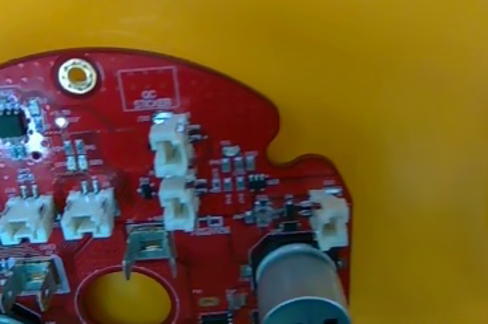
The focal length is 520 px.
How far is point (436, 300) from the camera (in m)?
0.117
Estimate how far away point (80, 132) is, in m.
0.093
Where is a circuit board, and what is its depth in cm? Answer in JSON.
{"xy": [73, 129], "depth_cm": 9.2}
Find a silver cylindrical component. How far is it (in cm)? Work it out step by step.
Pixel: (302, 303)
Edges: (258, 305), (345, 300)
Size in pixels = sqrt((345 - 258)**2 + (305 - 300)**2) = 87 px
Actual size ~ 1.5 cm
Depth = focal length * actual size / size in pixels = 520 * 1.5 / 87 = 9.0 cm
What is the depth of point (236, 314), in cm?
11.1
